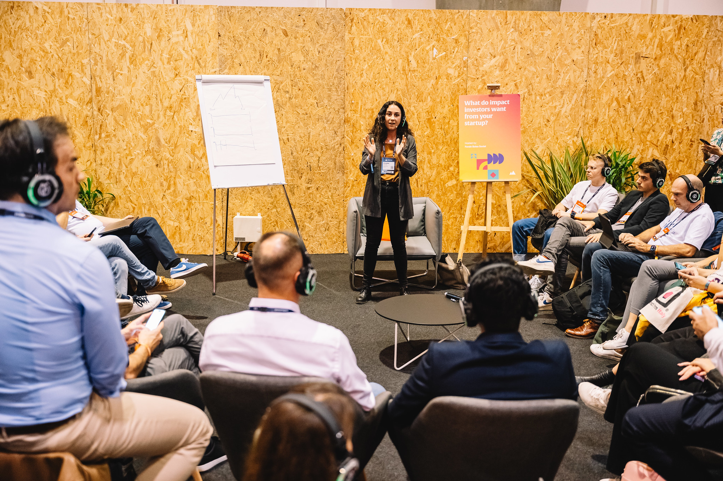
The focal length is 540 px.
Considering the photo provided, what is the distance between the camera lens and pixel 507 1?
6137 millimetres

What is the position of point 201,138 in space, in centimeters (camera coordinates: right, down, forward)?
(-173, -111, 580)

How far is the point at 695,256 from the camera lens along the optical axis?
3654 mm

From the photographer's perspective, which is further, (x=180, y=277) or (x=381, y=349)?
(x=180, y=277)

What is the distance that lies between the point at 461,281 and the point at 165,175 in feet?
11.2

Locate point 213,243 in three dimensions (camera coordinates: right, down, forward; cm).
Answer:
(-126, 3, 458)

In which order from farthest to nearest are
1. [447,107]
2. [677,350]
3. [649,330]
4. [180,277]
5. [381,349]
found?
[447,107] → [180,277] → [381,349] → [649,330] → [677,350]

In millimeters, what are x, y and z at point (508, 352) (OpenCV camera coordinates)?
(405, 309, 1477)

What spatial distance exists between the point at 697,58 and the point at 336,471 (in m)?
6.74

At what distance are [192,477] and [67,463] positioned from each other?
0.85m

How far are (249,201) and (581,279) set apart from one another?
3.53m

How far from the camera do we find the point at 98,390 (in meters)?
1.48

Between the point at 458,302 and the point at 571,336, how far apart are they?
0.99 m

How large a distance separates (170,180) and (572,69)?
460cm

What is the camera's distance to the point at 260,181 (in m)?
4.86

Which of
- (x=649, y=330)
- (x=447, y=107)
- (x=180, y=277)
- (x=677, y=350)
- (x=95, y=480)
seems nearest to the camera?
(x=95, y=480)

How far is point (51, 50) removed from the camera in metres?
5.60

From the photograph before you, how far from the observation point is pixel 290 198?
19.7 feet

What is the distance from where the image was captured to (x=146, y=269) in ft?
12.7

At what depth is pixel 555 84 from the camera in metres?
5.94

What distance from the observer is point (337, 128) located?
5.93 m

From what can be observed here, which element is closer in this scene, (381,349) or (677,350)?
(677,350)

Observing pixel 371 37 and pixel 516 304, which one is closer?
pixel 516 304
